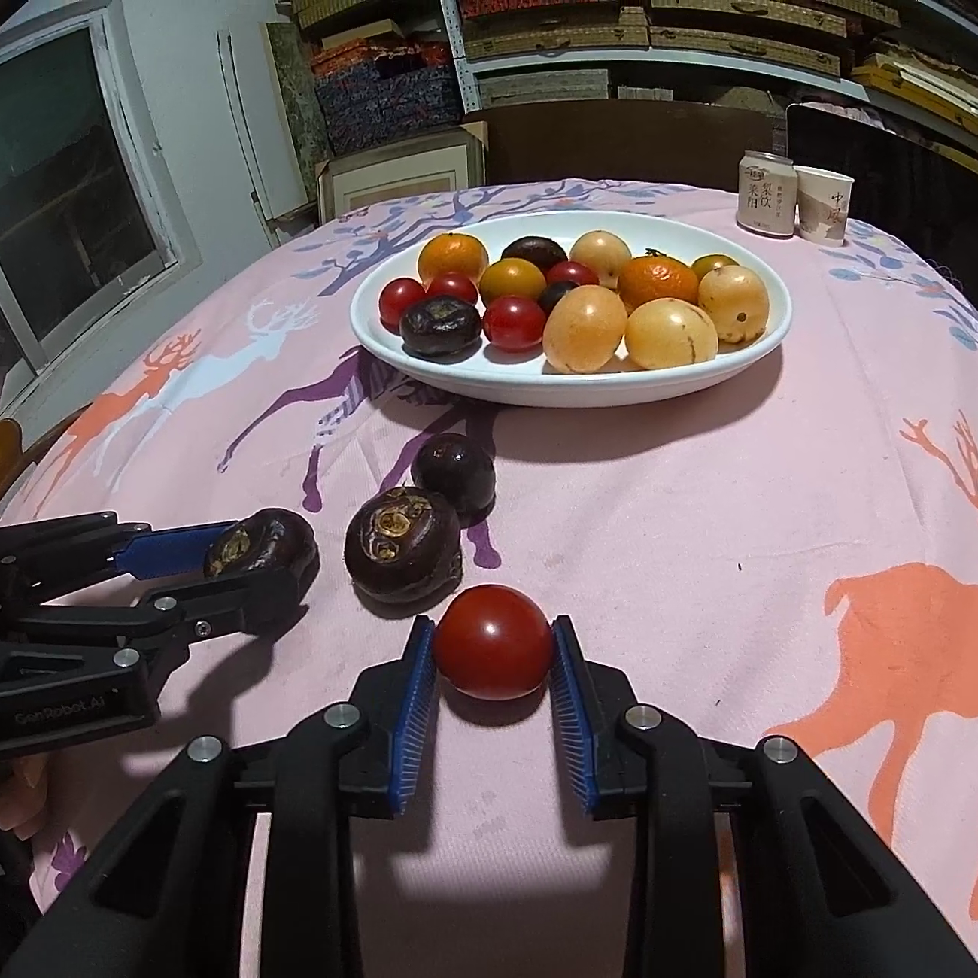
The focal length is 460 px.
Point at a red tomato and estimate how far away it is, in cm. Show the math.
Location: (493, 643)
Edges: (439, 622), (549, 664)
Apparent span = √((549 - 439)² + (664 - 622)²) = 118 px
True span ≈ 2.9 cm
Depth = focal length · true span / apparent span = 460 · 2.9 / 118 = 11.3 cm
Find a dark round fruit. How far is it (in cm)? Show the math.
Location: (451, 466)
Edges: (421, 446), (494, 497)
Apparent span = √((494 - 421)² + (497 - 446)²) = 89 px
True span ≈ 3.2 cm
Depth = focal length · true span / apparent span = 460 · 3.2 / 89 = 16.5 cm
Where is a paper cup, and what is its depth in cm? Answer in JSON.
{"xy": [823, 192], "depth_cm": 29.4}
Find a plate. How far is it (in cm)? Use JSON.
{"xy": [489, 375], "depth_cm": 16.9}
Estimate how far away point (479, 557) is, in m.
0.16
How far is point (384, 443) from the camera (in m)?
0.21
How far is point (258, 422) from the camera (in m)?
0.24
